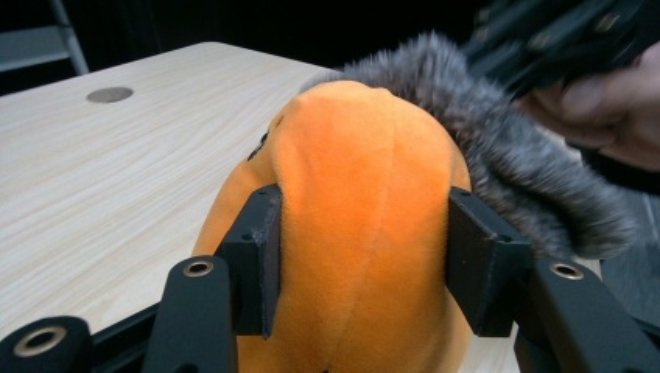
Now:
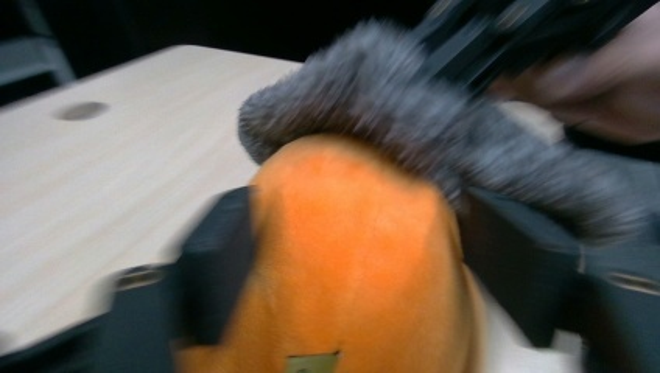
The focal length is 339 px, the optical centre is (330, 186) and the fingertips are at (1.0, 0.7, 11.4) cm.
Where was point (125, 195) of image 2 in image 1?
[151, 175]
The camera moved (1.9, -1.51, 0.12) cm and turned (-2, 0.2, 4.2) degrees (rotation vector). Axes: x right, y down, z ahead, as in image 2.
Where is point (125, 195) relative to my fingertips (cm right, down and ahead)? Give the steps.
In image 1: (151, 175)
Lens distortion: small
With the camera's turn undone = (151, 175) rotated by (2, -0.2, -4.2) degrees = (149, 176)
Shift in x = 149 − 125 = 24 px
Pixels from centre = 149 − 330 = -181 px
Depth = (focal length × move right − pixels from centre × move ahead) ÷ shift = (339 × 1.9 − (-181) × 0.12) ÷ 24 = (644.1 − (-21.72)) ÷ 24 = 665.82 ÷ 24 = 27.7 cm
Right of the camera = (x − centre x) × depth ÷ focal length = (125 − 330) × 27.7 ÷ 339 = -16.8 cm
Down from the camera = (y − centre y) × depth ÷ focal length = (195 − 186) × 27.7 ÷ 339 = 0.7 cm
From the fingertips = (right, down, depth) − fingertips = (-16.8, 0.7, 27.7) − (1.0, 0.7, 11.4) = (-17.8, 0.0, 16.3) cm
Is that point where the fingertips would close? no
